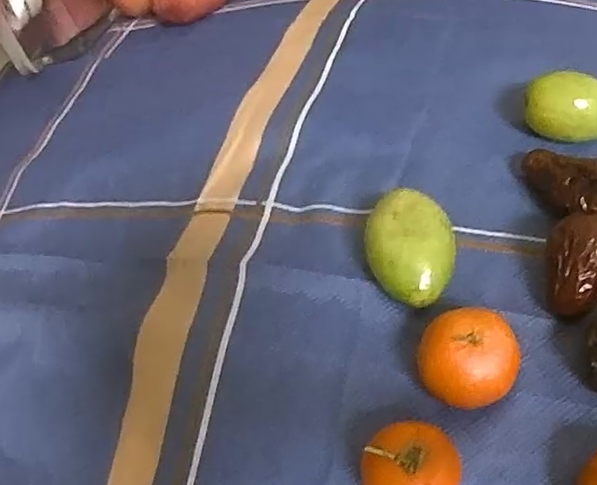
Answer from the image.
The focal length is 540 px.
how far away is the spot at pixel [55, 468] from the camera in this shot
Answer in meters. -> 0.232 m from the camera.
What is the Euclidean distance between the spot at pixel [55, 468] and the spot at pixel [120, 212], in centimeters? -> I'd say 15.1 cm.
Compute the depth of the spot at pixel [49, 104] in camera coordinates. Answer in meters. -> Somewhere near 0.447 m.
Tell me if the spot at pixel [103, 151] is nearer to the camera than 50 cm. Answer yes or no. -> Yes.
